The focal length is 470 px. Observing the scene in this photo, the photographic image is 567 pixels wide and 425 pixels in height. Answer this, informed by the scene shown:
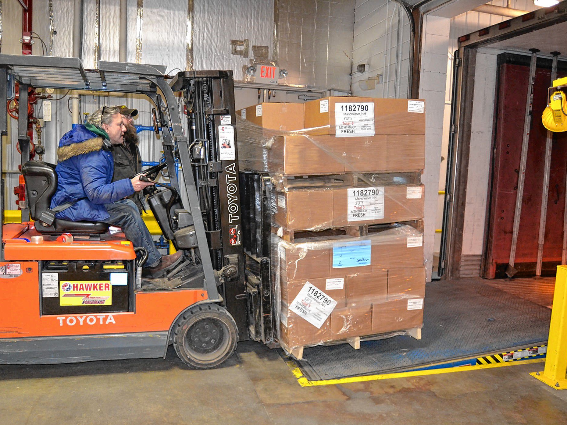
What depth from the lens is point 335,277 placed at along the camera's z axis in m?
4.36

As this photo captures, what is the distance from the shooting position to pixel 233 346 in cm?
433

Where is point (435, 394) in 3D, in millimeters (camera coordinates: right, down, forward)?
(1281, 1537, 3941)

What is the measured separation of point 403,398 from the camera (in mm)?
3840

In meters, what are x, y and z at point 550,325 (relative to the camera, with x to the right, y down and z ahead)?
(2.56, 1.08, 4.49)

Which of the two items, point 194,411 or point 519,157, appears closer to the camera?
point 194,411

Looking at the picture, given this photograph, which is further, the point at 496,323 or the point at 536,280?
the point at 536,280

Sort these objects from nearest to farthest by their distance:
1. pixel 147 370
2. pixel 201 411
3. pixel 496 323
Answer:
pixel 201 411 → pixel 147 370 → pixel 496 323

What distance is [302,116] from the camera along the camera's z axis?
484cm

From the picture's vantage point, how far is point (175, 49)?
7.77 metres

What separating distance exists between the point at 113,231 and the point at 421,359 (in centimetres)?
318

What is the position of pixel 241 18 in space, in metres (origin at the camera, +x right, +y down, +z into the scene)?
(-0.72, -3.36, 8.05)

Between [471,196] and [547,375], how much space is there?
12.7 feet

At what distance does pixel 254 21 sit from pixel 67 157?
5.19 m

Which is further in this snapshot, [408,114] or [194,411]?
[408,114]

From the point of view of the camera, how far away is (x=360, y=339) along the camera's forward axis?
4.54 meters

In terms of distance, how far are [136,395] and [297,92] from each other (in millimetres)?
6202

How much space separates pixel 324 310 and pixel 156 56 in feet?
17.9

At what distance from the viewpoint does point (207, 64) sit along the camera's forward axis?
795 centimetres

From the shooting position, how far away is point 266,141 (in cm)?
459

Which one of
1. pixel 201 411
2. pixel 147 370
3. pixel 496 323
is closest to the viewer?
pixel 201 411

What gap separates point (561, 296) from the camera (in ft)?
13.8

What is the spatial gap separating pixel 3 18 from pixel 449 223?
7.67m
